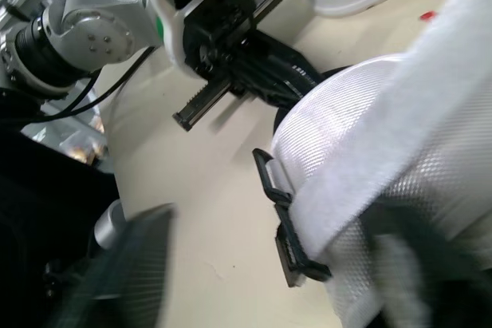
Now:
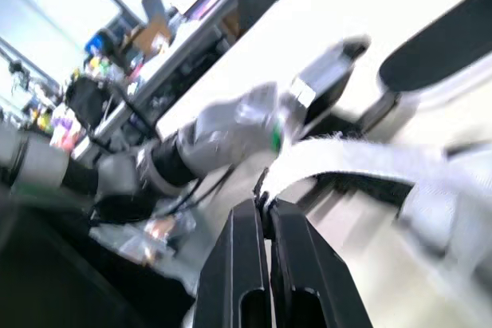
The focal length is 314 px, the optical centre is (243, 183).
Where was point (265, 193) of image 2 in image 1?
moved
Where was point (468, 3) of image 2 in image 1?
out of view
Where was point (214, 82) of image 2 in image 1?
out of view
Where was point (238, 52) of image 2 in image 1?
out of view
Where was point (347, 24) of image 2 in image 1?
out of view
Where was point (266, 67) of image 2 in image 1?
out of view
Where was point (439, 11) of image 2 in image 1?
out of view
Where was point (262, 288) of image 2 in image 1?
on the gripper
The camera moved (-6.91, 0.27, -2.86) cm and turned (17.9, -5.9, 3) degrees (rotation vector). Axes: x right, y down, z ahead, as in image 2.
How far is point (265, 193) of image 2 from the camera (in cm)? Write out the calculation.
In image 1: it moved, so can't triangulate
Estimated depth ≈ 9.3 cm
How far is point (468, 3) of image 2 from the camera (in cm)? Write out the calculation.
In image 1: out of view, so can't triangulate
Estimated depth ≈ 27.9 cm
